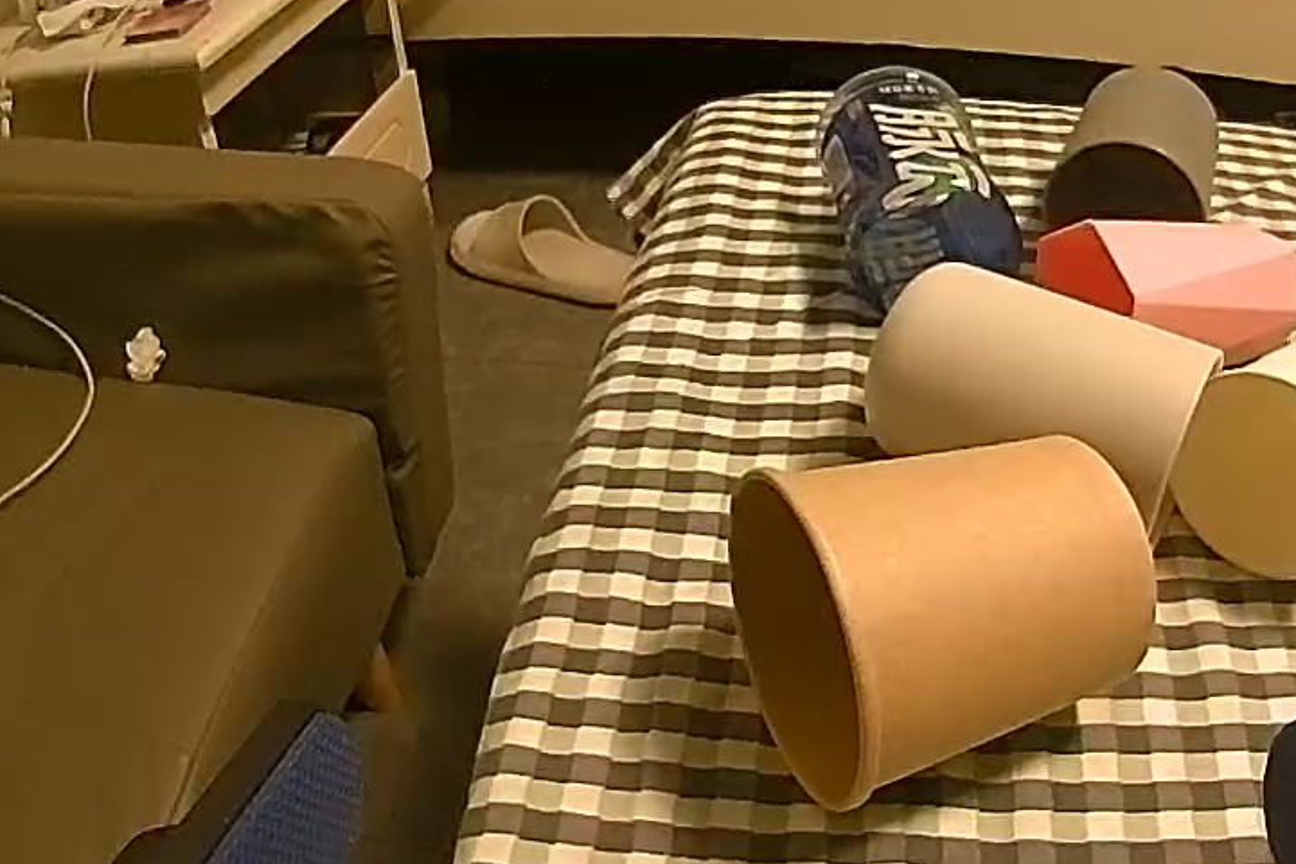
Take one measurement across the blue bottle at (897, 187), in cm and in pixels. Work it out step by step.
Physical span ~ 6.0 cm
Edge pixels: (834, 208), (981, 161)
Span in the image = sqrt((981 - 834)**2 + (208 - 161)**2) = 154 px
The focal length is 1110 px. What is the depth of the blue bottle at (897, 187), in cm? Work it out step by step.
Depth = focal length * physical span / span in the image = 1110 * 6.0 / 154 = 43.2 cm
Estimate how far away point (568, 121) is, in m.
1.630
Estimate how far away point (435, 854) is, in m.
0.775
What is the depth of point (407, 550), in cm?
80.6
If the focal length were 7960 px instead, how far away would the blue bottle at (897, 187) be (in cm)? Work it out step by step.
Depth = focal length * physical span / span in the image = 7960 * 6.0 / 154 = 310.1 cm
